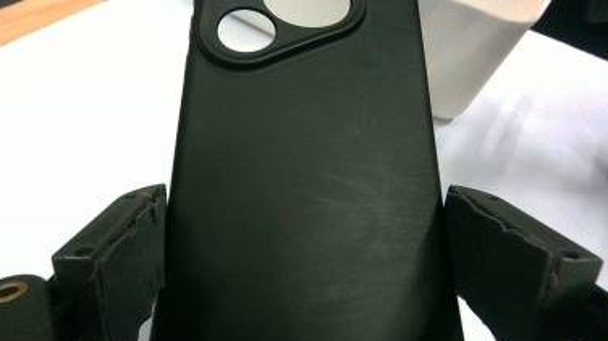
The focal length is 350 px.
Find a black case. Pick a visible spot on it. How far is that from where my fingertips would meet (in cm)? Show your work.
Where the fingertips would meet: at (301, 217), depth: about 11.4 cm
Black case: at (308, 303), depth: about 8.8 cm
Forward = object depth - fingertip depth = 8.8 - 11.4 = -2.6 cm
Right of the fingertips: about -0.1 cm
Down from the fingertips: about 2.0 cm
Straight-line distance = sqrt(forward^2 + right^2 + down^2) = sqrt((-2.6)^2 + (-0.1)^2 + 2.0^2) = 3.3 cm
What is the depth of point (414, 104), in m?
0.10
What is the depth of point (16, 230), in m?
0.21
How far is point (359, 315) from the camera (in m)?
0.09
